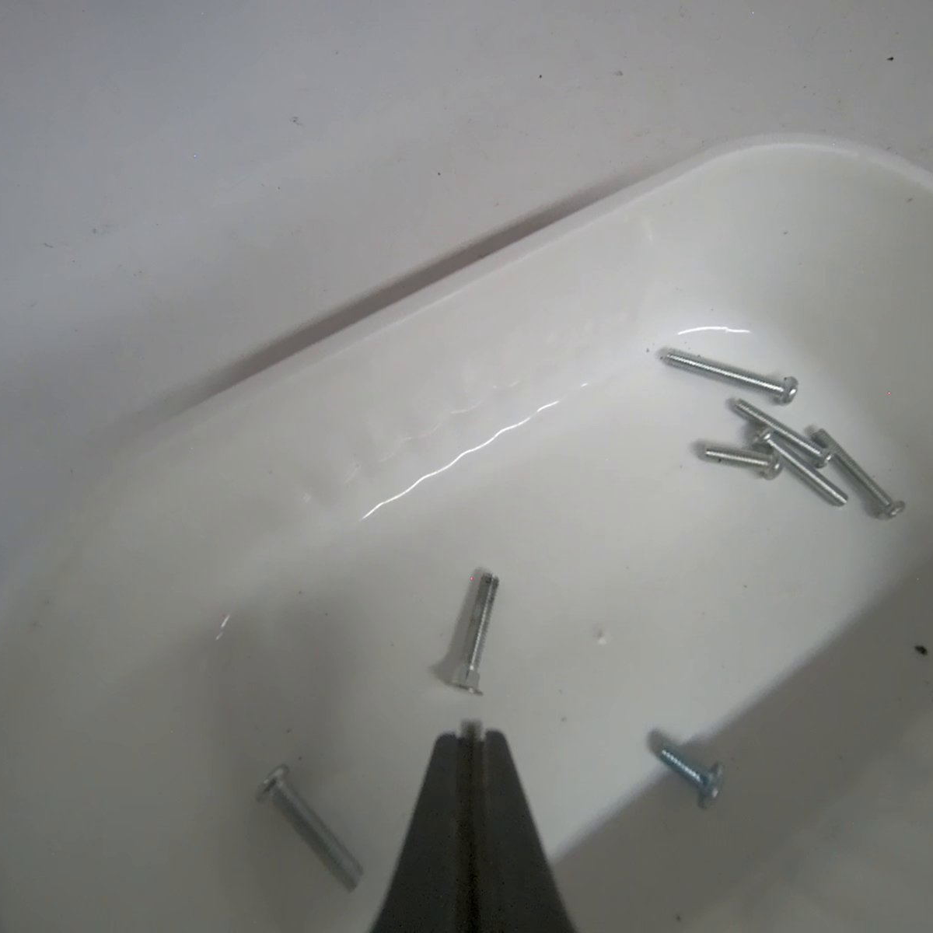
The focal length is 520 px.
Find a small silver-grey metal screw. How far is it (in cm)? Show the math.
Pixel: (275, 788)
Edge pixels: (267, 777), (362, 872)
Size in the image = sqrt((362 - 267)^2 + (872 - 777)^2) = 134 px
Real size ≈ 3.4 cm
Distance from the camera = focal length * real size / size in the image = 520 * 3.4 / 134 = 13.2 cm
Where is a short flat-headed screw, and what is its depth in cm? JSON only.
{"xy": [815, 455], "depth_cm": 17.4}
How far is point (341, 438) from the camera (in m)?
0.15
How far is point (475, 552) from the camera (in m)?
0.16
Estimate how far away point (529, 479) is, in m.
0.17
